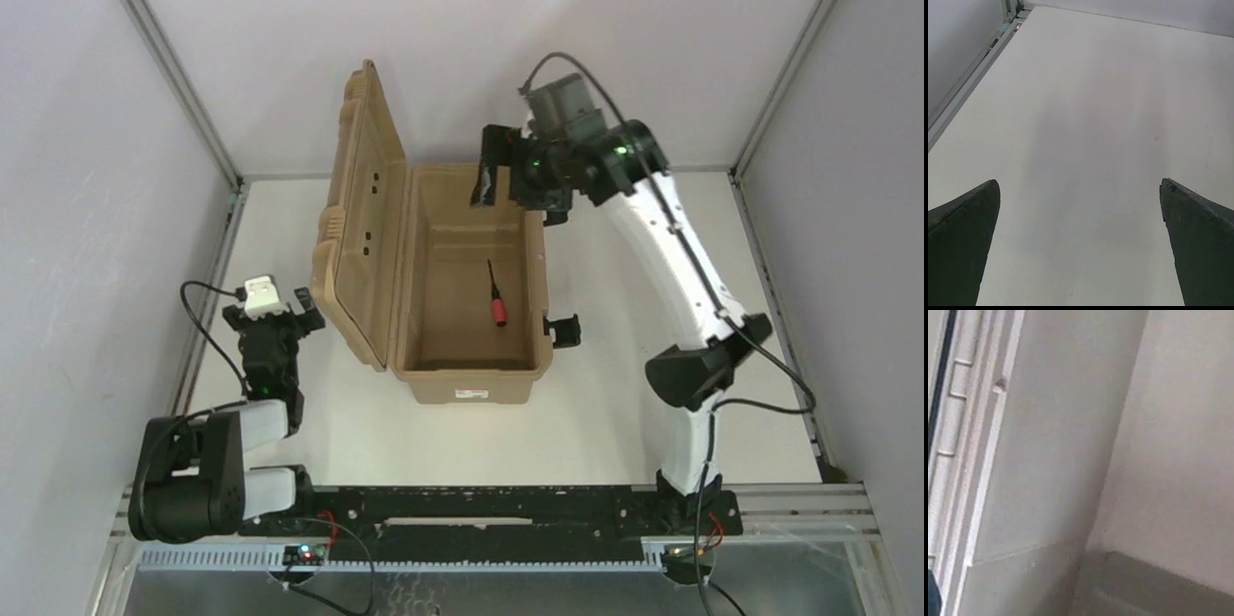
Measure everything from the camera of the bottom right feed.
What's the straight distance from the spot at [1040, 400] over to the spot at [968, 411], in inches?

About 1.9 in

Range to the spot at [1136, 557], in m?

About 0.487 m

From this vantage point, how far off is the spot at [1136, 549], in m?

About 0.486 m

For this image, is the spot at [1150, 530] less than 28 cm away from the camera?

No

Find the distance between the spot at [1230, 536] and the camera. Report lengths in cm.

About 45.3 cm

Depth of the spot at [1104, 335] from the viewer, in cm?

About 41.9 cm

